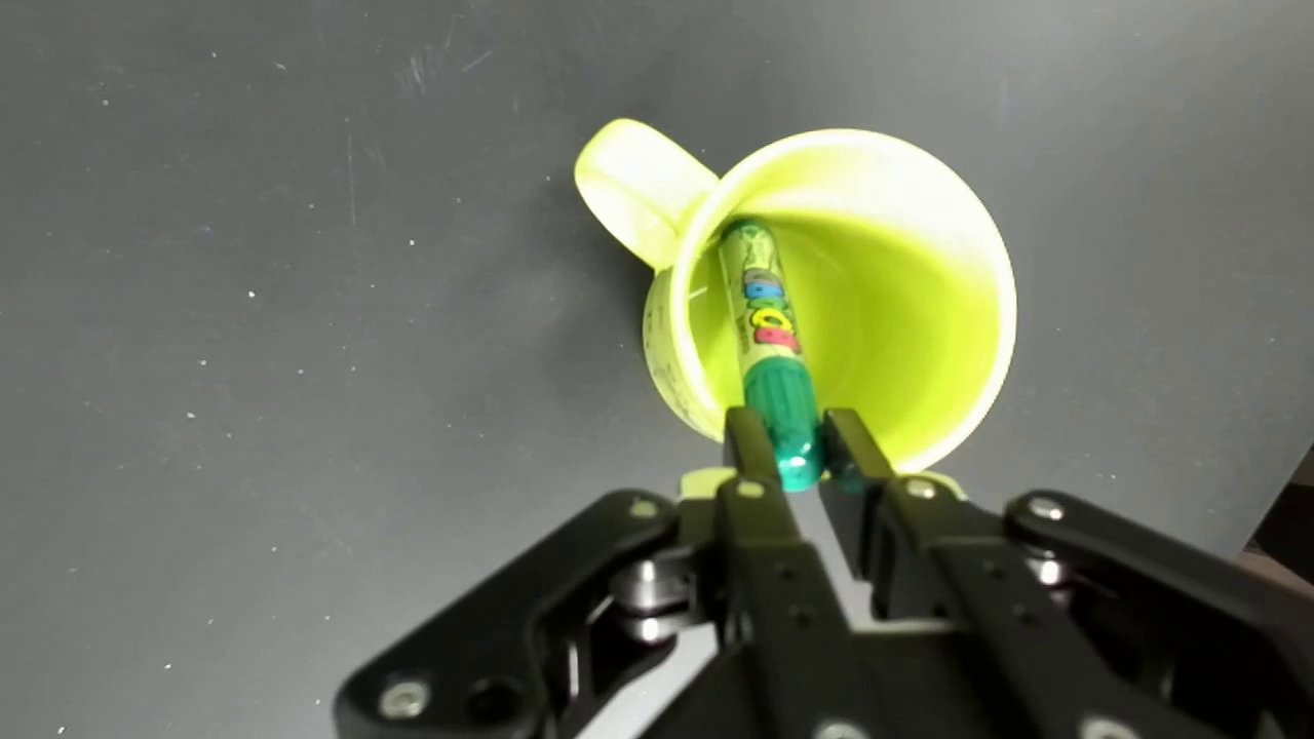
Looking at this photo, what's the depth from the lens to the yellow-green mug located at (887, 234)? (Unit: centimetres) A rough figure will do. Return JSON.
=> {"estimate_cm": 22}
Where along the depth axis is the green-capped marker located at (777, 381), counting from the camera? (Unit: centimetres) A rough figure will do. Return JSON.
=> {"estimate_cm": 18}
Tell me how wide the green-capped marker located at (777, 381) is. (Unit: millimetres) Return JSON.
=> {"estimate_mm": 16}
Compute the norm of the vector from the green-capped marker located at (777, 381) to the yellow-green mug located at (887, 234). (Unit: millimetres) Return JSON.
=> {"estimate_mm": 73}
